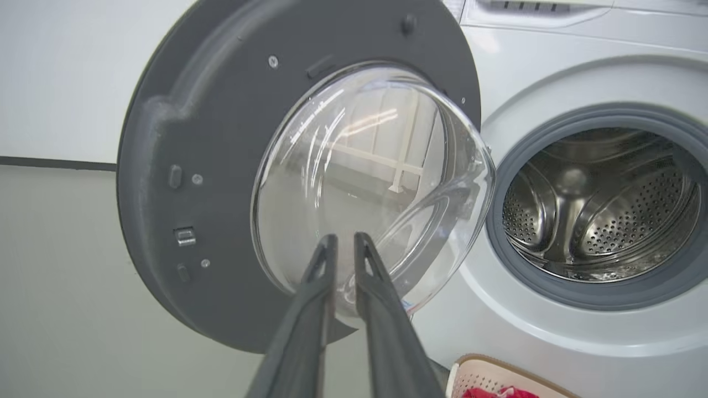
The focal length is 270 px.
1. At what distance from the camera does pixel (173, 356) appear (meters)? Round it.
The camera is 0.53 meters from pixel (173, 356).
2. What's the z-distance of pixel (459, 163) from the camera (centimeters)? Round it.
Approximately 27 centimeters.
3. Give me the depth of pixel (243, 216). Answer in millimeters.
The camera is 185 millimeters from pixel (243, 216).
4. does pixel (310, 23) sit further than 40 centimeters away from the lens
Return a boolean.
false
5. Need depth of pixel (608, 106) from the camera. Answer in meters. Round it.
Close to 0.34 meters.
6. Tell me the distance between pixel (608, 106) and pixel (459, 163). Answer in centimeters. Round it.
Estimated: 25 centimeters.
